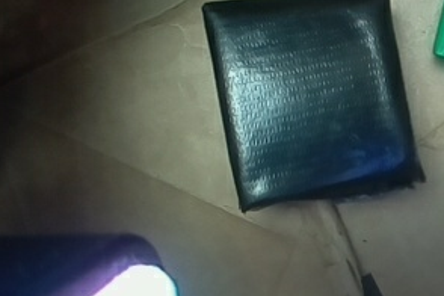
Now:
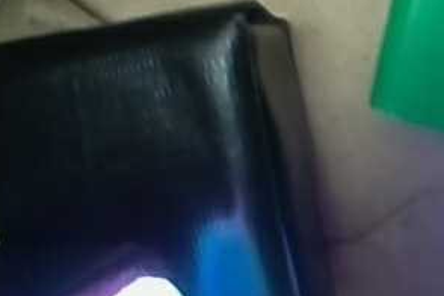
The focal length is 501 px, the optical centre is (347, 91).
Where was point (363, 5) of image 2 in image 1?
[423, 2]
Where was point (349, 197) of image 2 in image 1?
[415, 113]
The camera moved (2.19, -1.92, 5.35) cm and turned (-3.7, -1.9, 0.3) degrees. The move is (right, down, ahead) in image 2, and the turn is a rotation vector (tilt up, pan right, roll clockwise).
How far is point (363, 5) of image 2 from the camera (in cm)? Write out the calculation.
Same point in image 1: (423, 2)
Lens distortion: small
Corrected for the turn = (423, 2) rotated by (3.7, 1.9, -0.3) degrees = (441, -33)
Shift in x = 441 - 363 = 78 px
Pixels from centre = 441 - 347 = 94 px
Depth = (focal length * move right - pixels from centre * move ahead) / shift = (501 * 2.19 - 94 * 5.35) / 78 = (1097.19 - 502.9) / 78 = 594.29 / 78 = 7.6 cm
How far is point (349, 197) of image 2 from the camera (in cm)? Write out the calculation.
Same point in image 1: (415, 113)
Lens distortion: small
Corrected for the turn = (415, 113) rotated by (3.7, 1.9, -0.3) degrees = (432, 80)
Shift in y = 80 - 197 = -117 px
Pixels from centre = 80 - 91 = -11 px
Depth = (focal length * move down - pixels from centre * move ahead) / shift = (501 * (-1.92) - (-11) * 5.35) / (-117) = (-961.92 - (-58.85)) / (-117) = -903.07 / (-117) = 7.7 cm
